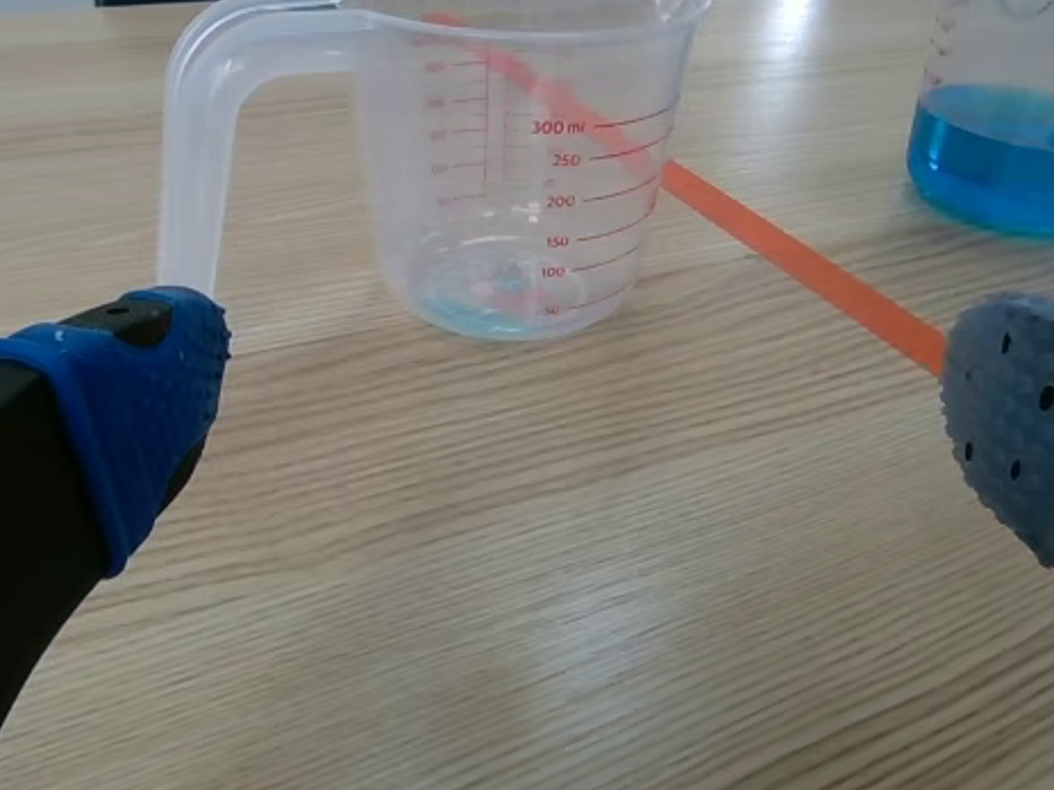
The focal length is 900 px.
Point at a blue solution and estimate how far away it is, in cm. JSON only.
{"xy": [1025, 162], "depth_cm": 30.3}
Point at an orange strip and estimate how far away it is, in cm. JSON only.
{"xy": [839, 287], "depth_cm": 28.2}
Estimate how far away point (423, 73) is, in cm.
19.1
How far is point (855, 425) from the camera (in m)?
0.221
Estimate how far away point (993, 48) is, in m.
0.292
